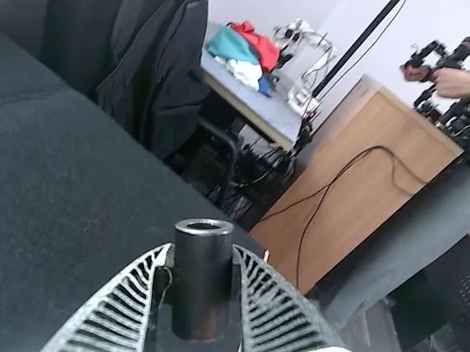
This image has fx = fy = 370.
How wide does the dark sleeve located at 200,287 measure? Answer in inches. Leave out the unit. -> 0.8
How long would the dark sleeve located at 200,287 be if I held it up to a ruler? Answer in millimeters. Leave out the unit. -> 41
